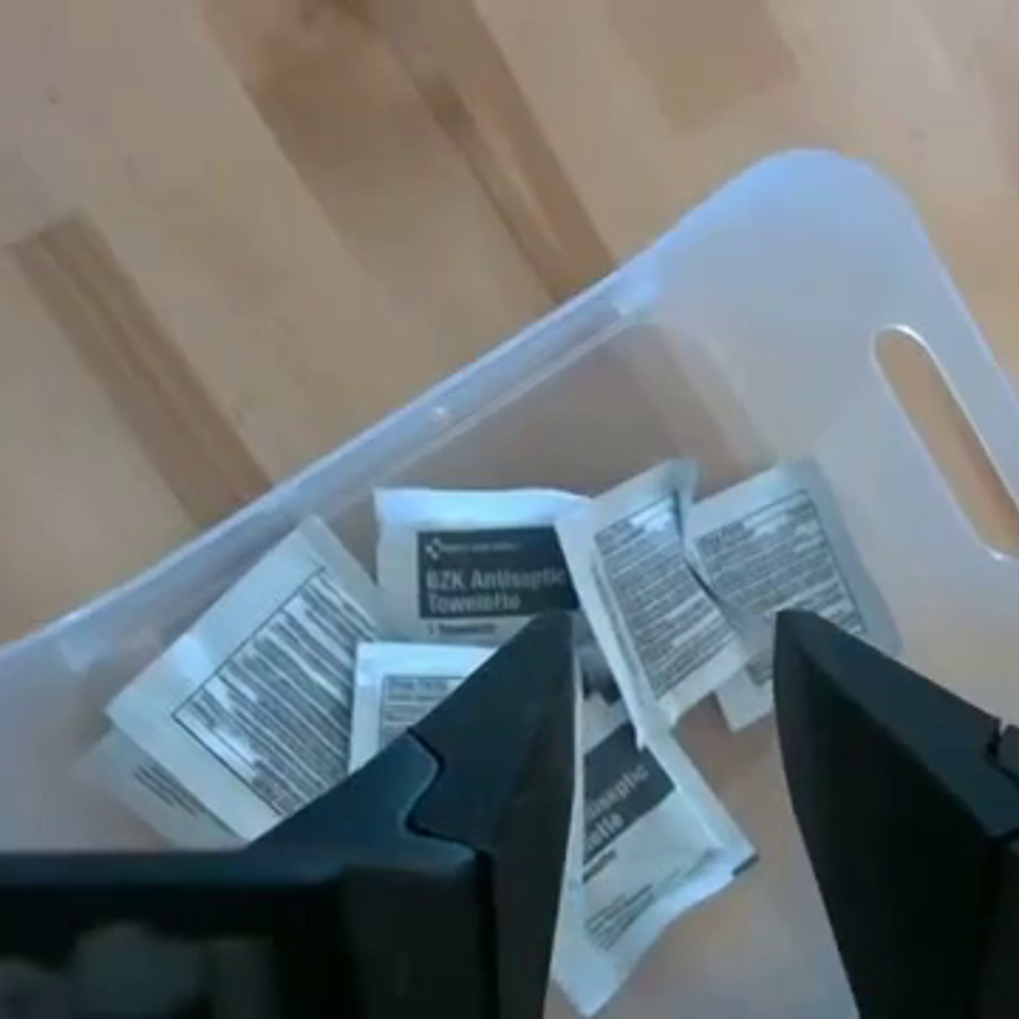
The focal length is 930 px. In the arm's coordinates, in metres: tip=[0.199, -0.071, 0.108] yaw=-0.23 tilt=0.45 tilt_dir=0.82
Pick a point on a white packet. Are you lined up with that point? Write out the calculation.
White packet: at (236, 709)
Spot straight below the gripper: (546, 598)
Offset right in the picture ≈ -0.065 m
Offset up in the picture ≈ -0.020 m
Picture right, in the arm's axes = (cos(yaw), sin(yaw)) = (cos(-0.23), sin(-0.23)) = (0.974, -0.228)
Picture up, in the arm's axes = (-sin(yaw), cos(yaw)) = (0.228, 0.974)
Move = offset right × picture right + offset up × picture up = -0.065 × (0.974, -0.228) + (-0.020) × (0.228, 0.974) = (-0.068, -0.005) m
Goal = tip + move = (0.199, -0.071) + (-0.068, -0.005) = (0.131, -0.076) m
Distance to move = √((-0.068)² + (-0.005)²) = 0.068 m
Lined up (within 0.02 m)? 0.068 ≥ 0.02, so no
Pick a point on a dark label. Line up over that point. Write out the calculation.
Dark label: at (488, 570)
Spot straight below the gripper: (546, 598)
Offset right in the picture ≈ -0.013 m
Offset up in the picture ≈ 0.006 m
Picture right, in the arm's axes = (cos(yaw), sin(yaw)) = (cos(-0.23), sin(-0.23)) = (0.974, -0.228)
Picture up, in the arm's axes = (-sin(yaw), cos(yaw)) = (0.228, 0.974)
Move = offset right × picture right + offset up × picture up = -0.013 × (0.974, -0.228) + 0.006 × (0.228, 0.974) = (-0.011, 0.009) m
Goal = tip + move = (0.199, -0.071) + (-0.011, 0.009) = (0.188, -0.062) m
Distance to move = √((-0.011)² + 0.009²) = 0.014 m
Lined up already (within 0.02 m)? 0.014 < 0.02, so yes
